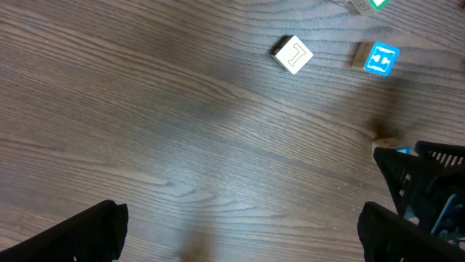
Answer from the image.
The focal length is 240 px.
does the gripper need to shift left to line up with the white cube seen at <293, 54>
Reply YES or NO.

NO

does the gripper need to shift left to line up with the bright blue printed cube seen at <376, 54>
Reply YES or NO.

NO

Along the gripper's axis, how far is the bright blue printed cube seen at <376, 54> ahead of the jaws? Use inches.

7.6in

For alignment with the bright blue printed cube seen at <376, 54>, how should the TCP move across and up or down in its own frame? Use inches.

right by 6.1in, then up by 1.4in

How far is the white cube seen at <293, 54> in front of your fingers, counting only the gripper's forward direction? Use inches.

7.6in

